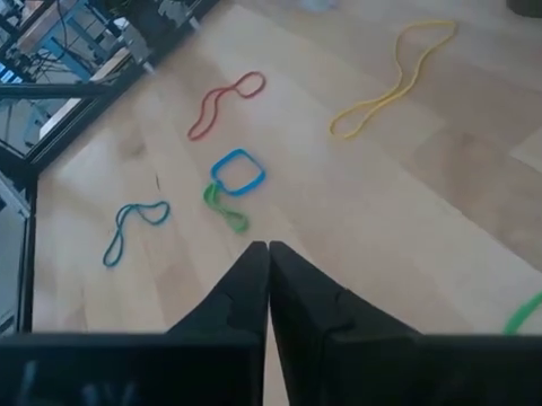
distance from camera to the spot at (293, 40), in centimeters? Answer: 44.0 centimeters.
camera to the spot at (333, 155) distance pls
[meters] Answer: 0.322 meters.
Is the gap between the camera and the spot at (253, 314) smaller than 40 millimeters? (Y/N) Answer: N.
